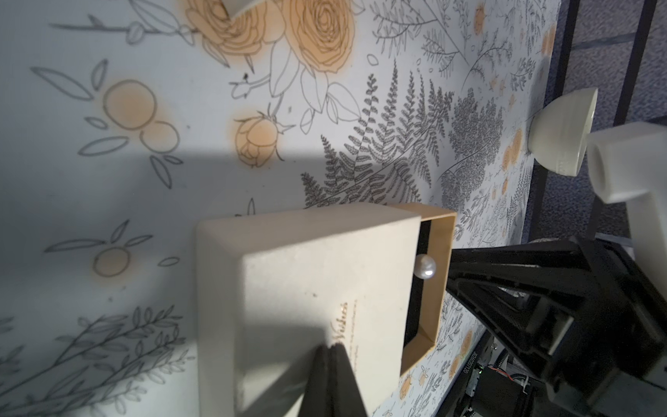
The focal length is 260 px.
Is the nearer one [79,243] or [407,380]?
[79,243]

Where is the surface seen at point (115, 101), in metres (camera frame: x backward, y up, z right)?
(-0.068, 0.027, -0.058)

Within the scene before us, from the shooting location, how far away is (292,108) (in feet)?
0.349

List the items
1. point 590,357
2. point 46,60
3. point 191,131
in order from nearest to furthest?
point 46,60, point 191,131, point 590,357

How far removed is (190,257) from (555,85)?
25.11 inches

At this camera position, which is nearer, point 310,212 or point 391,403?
point 310,212

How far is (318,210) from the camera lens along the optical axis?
120 mm

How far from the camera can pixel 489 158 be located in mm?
297

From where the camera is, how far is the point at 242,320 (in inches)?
2.67

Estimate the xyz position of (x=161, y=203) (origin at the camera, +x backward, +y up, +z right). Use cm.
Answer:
(-7.9, 0.1, -5.4)

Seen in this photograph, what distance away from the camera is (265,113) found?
99mm

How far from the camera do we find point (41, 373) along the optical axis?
66 mm

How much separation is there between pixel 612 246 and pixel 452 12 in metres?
0.180

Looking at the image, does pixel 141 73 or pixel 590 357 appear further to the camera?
pixel 590 357

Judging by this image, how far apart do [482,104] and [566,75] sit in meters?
0.364

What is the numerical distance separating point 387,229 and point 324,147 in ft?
0.154

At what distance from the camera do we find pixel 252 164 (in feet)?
0.323

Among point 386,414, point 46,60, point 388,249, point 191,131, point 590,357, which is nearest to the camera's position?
point 46,60

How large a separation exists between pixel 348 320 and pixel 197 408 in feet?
0.223

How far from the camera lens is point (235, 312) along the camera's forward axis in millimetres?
68

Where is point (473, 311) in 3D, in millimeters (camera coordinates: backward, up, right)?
(-182, -66, 96)

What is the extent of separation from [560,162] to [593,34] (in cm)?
23.3

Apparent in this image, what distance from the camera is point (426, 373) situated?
278 mm
